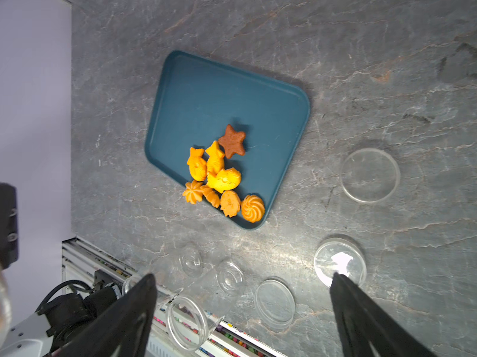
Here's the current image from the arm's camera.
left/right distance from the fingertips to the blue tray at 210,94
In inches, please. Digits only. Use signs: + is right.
-2.5
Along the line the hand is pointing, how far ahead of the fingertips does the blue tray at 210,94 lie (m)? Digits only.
0.323
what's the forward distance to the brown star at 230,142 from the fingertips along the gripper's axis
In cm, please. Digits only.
25.1
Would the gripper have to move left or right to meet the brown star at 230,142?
left
